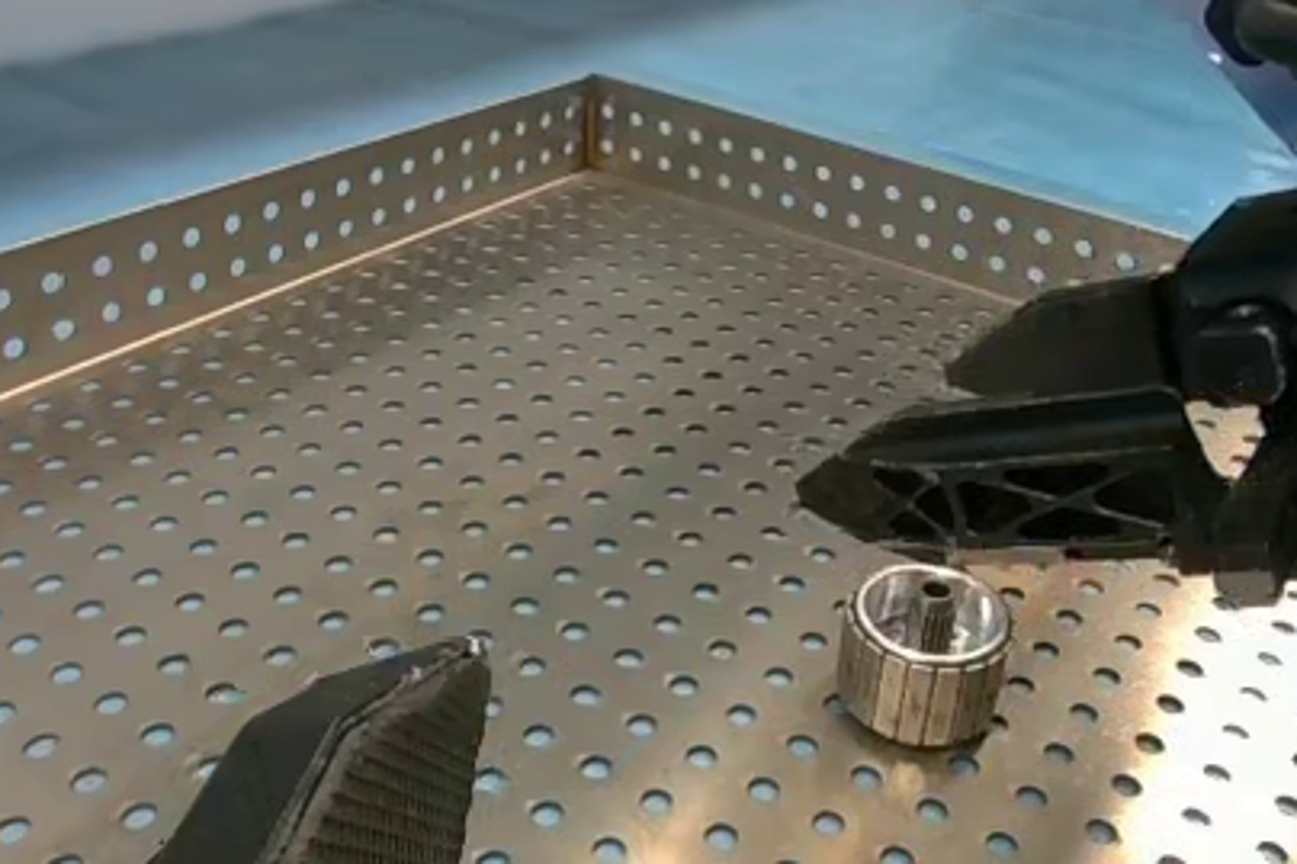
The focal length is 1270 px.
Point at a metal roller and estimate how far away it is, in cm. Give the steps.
Location: (926, 627)
Endpoints: (841, 647), (1004, 665)
Apparent span = sqrt((1004 - 841)^2 + (665 - 647)^2) = 164 px
True span: about 3.3 cm
Distance = focal length * true span / apparent span = 1270 * 3.3 / 164 = 25.6 cm
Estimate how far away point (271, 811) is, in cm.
7.2
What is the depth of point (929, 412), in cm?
22.9
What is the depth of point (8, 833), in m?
0.225
